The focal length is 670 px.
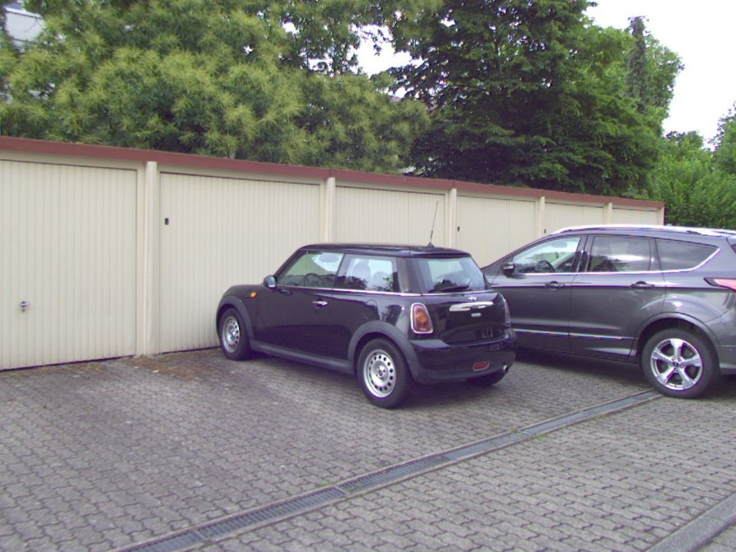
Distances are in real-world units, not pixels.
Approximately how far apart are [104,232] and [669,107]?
7473 cm

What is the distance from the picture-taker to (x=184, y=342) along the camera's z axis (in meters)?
8.33

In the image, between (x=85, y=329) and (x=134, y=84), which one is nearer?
(x=85, y=329)

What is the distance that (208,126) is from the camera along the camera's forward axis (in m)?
10.8

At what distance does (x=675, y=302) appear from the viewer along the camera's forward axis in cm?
710

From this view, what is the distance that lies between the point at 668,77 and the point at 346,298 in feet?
246

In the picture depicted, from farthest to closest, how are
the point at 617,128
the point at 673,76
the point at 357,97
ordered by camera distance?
the point at 673,76
the point at 617,128
the point at 357,97

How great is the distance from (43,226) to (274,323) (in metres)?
3.36

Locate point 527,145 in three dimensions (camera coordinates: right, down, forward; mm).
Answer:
(4711, -3757, 20313)

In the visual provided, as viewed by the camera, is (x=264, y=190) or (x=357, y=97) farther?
(x=357, y=97)

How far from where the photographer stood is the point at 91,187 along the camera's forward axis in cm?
742

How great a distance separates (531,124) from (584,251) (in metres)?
14.3

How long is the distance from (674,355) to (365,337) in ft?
10.4

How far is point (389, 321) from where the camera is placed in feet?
20.2

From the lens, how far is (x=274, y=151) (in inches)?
453

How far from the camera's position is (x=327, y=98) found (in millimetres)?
13701

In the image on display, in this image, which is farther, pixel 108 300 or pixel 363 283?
pixel 108 300

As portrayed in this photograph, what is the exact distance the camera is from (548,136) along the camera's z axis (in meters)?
21.5

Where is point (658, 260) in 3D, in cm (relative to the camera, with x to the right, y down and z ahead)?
(308, -17, 746)

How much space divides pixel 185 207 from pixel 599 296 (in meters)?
4.96

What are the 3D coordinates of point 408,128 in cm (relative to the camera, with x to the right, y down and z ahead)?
(97, -349, 1645)

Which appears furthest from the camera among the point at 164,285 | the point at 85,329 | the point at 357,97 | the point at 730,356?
the point at 357,97

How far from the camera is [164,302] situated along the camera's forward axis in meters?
8.12
